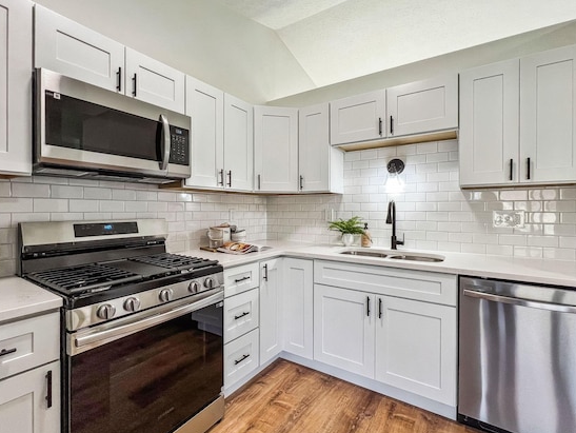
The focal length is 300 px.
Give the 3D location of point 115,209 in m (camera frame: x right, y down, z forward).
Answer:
(-1.17, -0.05, 2.00)

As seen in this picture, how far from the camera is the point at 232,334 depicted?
80.0 inches

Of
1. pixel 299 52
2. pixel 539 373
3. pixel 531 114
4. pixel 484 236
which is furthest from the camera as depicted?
pixel 299 52

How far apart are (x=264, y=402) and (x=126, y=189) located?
177cm

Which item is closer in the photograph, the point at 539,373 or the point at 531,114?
the point at 539,373

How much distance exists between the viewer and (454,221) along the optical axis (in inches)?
95.5

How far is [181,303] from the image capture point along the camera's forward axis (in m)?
1.58

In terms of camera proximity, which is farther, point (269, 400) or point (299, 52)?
point (299, 52)

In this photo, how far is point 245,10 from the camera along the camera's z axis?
8.67ft

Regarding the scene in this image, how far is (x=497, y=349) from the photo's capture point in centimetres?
170

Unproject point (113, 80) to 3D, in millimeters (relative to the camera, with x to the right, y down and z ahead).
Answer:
(-996, -773, 1696)

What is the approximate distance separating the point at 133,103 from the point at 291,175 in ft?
4.91

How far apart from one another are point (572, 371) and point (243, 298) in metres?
1.89

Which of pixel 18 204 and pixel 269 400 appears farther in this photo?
pixel 269 400

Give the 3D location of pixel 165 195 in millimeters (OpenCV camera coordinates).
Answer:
(-969, -166, 2353)

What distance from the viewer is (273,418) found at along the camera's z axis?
188 cm

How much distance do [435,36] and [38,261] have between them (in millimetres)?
3426

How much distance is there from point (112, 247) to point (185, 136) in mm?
872

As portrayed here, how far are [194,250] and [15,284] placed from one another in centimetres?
126

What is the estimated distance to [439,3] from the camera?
2407mm

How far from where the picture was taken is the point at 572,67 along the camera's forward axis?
1791 mm

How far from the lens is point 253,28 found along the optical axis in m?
2.88

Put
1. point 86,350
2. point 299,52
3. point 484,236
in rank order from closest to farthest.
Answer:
point 86,350
point 484,236
point 299,52
